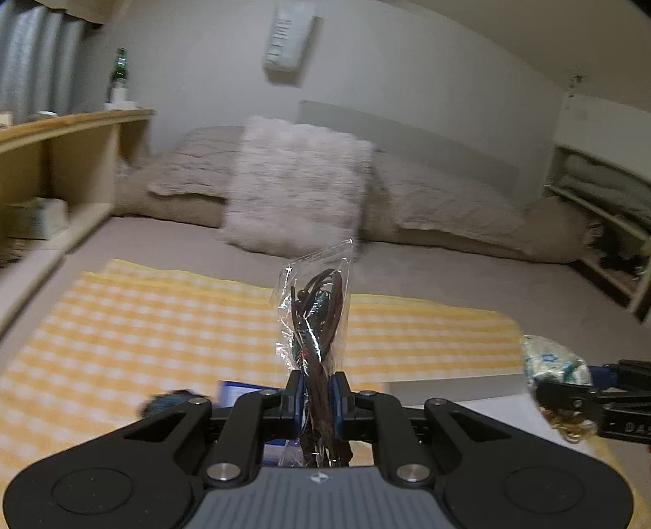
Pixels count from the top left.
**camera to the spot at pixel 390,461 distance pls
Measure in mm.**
The camera is 57 millimeters from the spot at pixel 390,461.

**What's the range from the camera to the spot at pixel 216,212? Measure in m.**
Maybe 0.857 meters.

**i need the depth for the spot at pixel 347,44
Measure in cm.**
Its depth is about 103.8 centimeters.

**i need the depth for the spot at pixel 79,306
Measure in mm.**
Its depth is about 425 millimeters.

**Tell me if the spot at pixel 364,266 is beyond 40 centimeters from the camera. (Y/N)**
Y

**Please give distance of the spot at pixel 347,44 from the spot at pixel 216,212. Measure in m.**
roughly 0.839 meters

